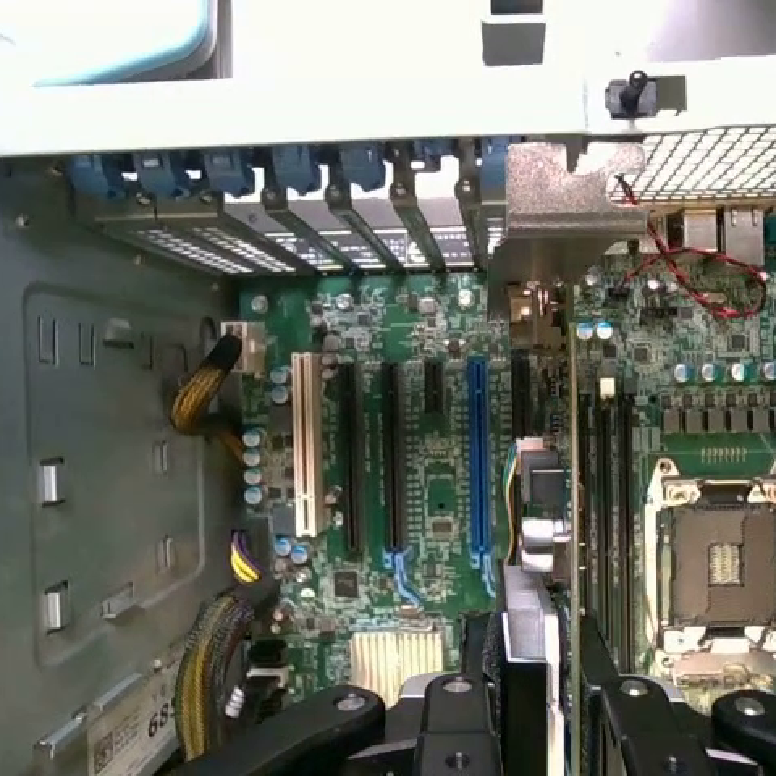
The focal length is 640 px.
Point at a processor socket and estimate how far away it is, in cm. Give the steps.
Location: (725, 556)
Opposite edges: (726, 479), (726, 655)
Apparent span = 655 - 479 = 176 px
True span ~ 8.2 cm
Depth = focal length * true span / apparent span = 640 * 8.2 / 176 = 29.8 cm
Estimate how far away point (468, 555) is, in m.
0.309
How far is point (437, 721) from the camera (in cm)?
8.8
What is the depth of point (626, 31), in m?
0.316
